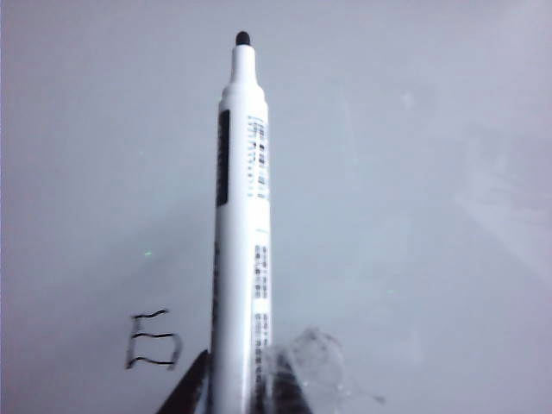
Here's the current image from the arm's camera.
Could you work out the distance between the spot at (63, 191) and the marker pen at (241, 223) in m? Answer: 0.300 metres
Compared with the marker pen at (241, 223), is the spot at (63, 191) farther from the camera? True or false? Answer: True
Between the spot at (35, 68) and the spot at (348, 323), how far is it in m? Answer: 0.373 metres
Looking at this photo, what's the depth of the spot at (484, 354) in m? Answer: 0.270 metres
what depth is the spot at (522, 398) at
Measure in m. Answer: 0.269 metres
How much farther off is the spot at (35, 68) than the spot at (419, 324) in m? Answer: 0.099 metres
